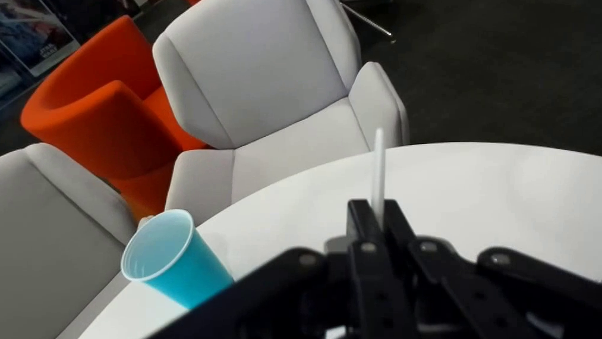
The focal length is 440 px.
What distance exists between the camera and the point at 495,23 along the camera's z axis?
2.027 m

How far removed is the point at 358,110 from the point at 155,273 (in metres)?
0.780

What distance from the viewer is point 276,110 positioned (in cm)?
134.3

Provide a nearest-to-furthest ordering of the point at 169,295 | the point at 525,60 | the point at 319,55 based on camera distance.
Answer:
the point at 169,295 → the point at 319,55 → the point at 525,60

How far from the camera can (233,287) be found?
0.353ft

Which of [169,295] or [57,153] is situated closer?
[169,295]

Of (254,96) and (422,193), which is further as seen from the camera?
(254,96)

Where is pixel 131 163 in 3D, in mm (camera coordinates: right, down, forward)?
(-567, -19, 1451)

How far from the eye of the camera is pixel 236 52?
1249mm

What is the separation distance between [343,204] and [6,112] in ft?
15.104

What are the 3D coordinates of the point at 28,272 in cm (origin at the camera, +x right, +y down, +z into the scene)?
(-66.1, 25.1, 104.2)

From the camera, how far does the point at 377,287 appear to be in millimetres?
101

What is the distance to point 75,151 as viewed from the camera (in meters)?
1.372

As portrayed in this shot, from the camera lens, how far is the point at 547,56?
1729 mm

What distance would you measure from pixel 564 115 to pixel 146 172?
1.428 m

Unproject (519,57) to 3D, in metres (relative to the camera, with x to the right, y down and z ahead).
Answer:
(0.883, -0.453, 1.798)

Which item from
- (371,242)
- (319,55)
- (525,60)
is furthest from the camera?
(525,60)

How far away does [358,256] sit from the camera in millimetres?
123

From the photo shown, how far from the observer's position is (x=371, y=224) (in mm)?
146

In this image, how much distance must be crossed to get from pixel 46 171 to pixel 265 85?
62.6cm

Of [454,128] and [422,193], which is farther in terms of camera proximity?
[454,128]

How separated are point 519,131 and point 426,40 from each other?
83.1cm
